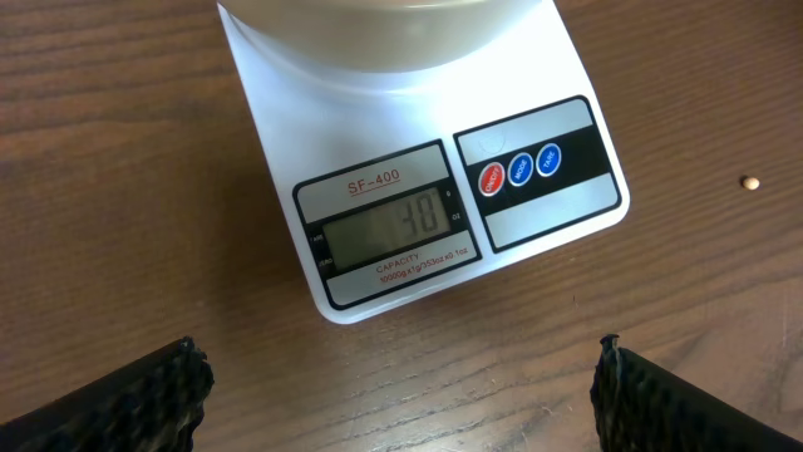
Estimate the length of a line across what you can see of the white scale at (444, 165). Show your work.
Actual size ≈ 14.7 cm
Opposite edges: (270, 170), (581, 66)
Size in the image = √((581 − 270)² + (170 − 66)²) = 328 px
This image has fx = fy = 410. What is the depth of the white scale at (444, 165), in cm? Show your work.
Depth = focal length × actual size ÷ size in the image = 410 × 14.7 ÷ 328 = 18.4 cm
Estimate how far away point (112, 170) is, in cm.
18.2
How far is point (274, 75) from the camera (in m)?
0.17
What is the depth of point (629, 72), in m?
0.22
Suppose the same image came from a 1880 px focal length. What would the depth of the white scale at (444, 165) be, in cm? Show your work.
Depth = focal length × actual size ÷ size in the image = 1880 × 14.7 ÷ 328 = 84.3 cm
